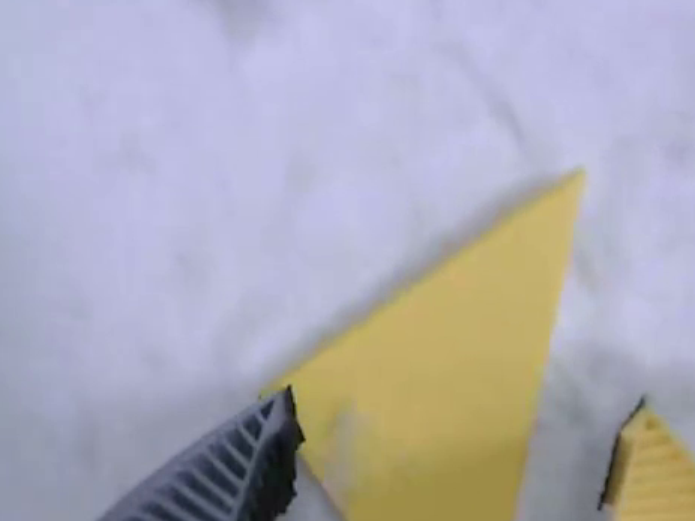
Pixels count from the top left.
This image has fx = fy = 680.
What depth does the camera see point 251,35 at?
12.2 centimeters.
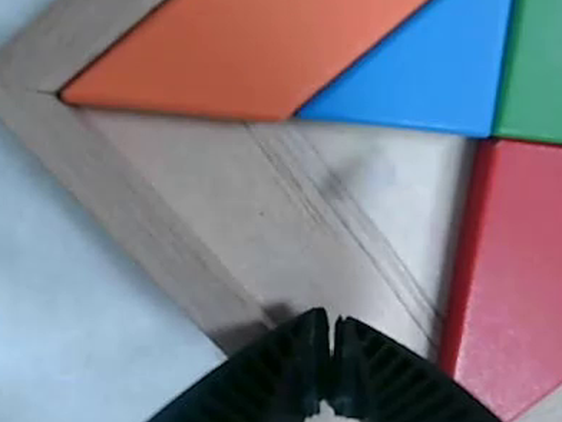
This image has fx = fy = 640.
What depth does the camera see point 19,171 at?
12.0 centimeters.
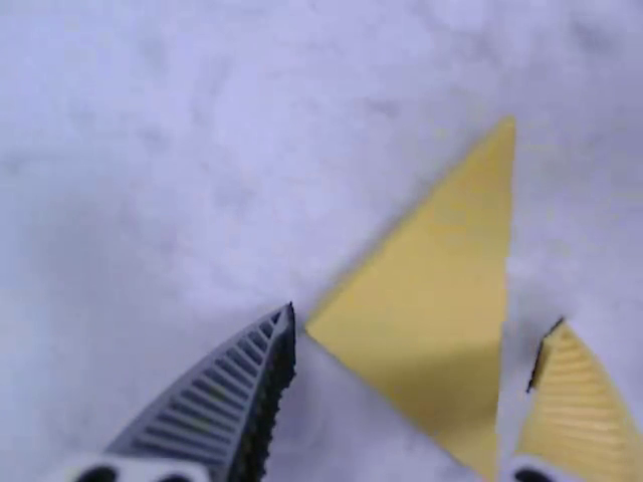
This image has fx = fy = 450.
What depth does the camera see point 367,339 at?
12.1 centimeters.
